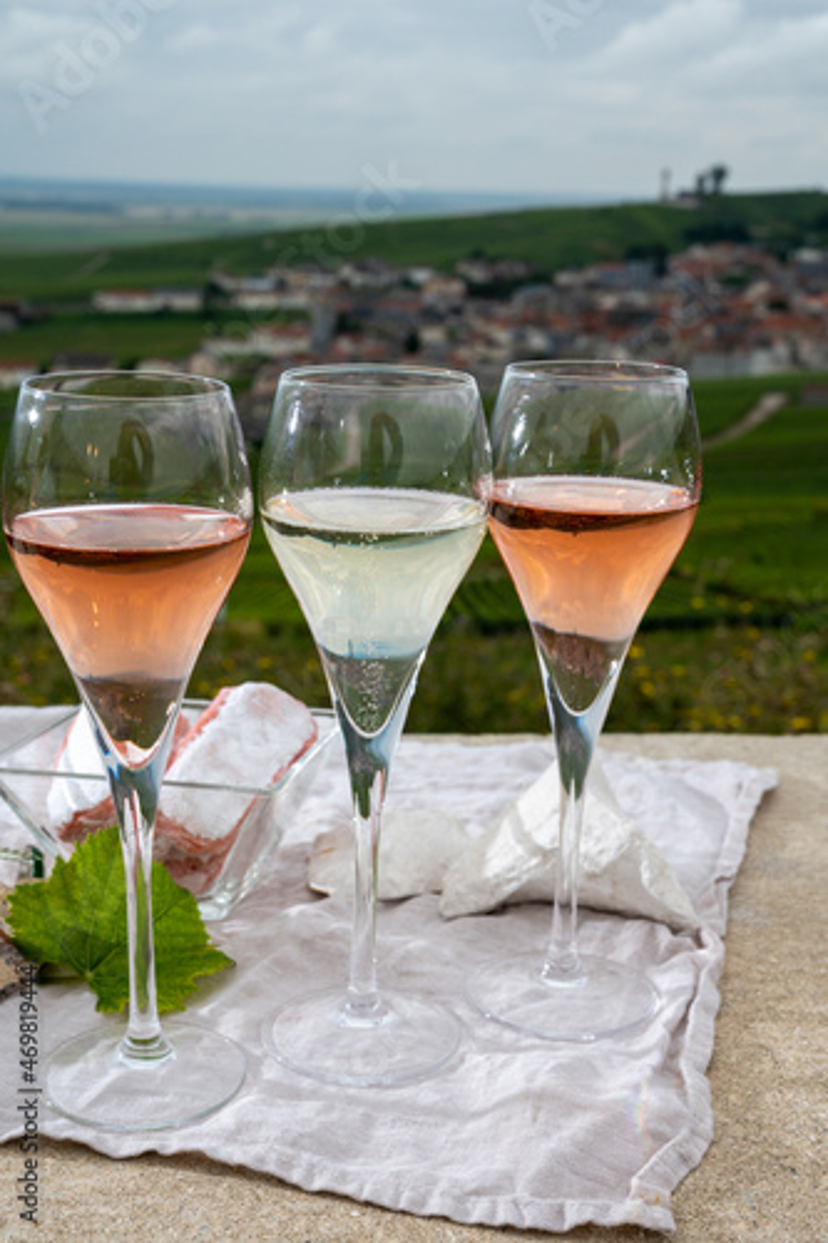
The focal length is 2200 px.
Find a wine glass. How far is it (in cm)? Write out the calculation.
Pixel: (371, 635)
Opposite edges: (361, 1082), (376, 366)
Size in pixels = sqrt((376 - 361)**2 + (1082 - 366)**2) = 716 px
Physical size ~ 22.0 cm
Depth = focal length * physical size / size in pixels = 2200 * 22.0 / 716 = 67.6 cm
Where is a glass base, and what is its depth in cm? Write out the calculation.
Pixel: (145, 1080)
Opposite edges: (46, 1087), (244, 1072)
Size in pixels = sqrt((244 - 46)**2 + (1087 - 1072)**2) = 199 px
Physical size ~ 6.2 cm
Depth = focal length * physical size / size in pixels = 2200 * 6.2 / 199 = 68.5 cm
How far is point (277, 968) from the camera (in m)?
0.767
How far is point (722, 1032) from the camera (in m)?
0.727
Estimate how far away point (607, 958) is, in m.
0.790
